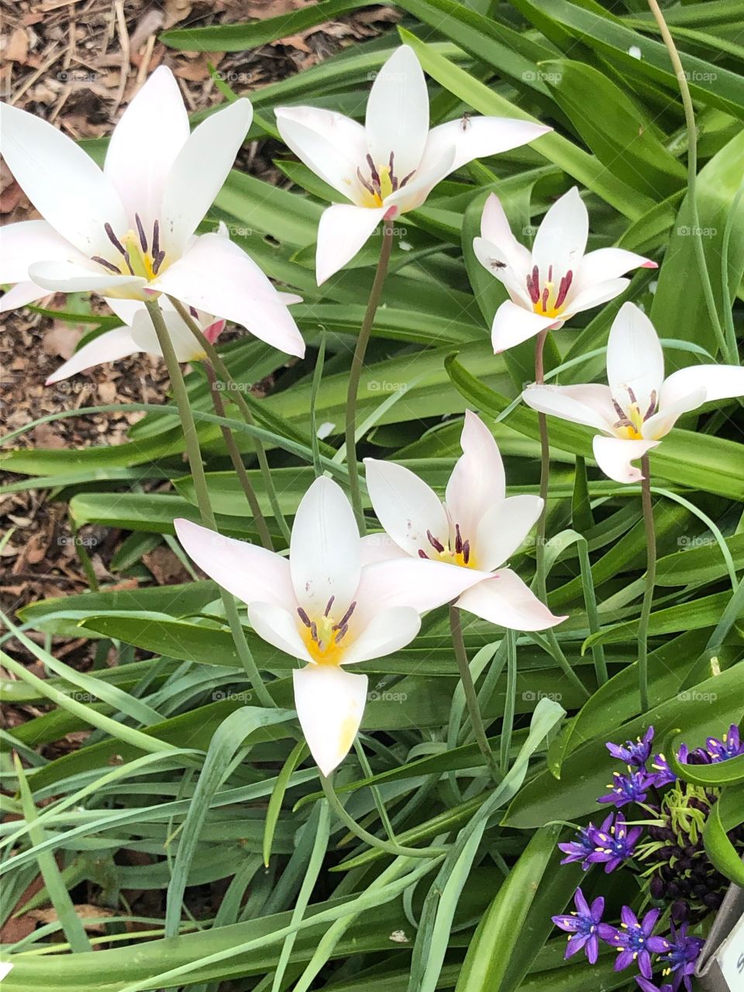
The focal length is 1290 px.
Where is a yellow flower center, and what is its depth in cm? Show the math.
Pixel: (326, 633)
Edges: (322, 663), (332, 596)
Apparent size = √((332 - 322)² + (663 - 596)²) = 68 px
Physical size ≈ 1.9 cm
Depth = focal length · physical size / apparent size = 1290 · 1.9 / 68 = 36.0 cm
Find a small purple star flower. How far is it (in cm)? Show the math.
Pixel: (584, 927)
Edges: (580, 889), (589, 963)
Apparent size = √((589 - 580)² + (963 - 889)²) = 75 px
Physical size ≈ 2.6 cm
Depth = focal length · physical size / apparent size = 1290 · 2.6 / 75 = 44.7 cm
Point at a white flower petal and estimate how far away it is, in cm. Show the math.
Pixel: (147, 147)
Edges: (131, 226), (163, 66)
Apparent size = √((163 - 131)² + (226 - 66)²) = 163 px
Physical size ≈ 4.9 cm
Depth = focal length · physical size / apparent size = 1290 · 4.9 / 163 = 38.8 cm
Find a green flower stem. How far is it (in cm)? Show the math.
Pixel: (204, 493)
Edges: (151, 300), (261, 704)
Apparent size = √((261 - 151)² + (704 - 300)²) = 419 px
Physical size ≈ 12.3 cm
Depth = focal length · physical size / apparent size = 1290 · 12.3 / 419 = 37.9 cm
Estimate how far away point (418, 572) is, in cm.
35.8
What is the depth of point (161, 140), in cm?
38.5
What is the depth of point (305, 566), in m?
0.368
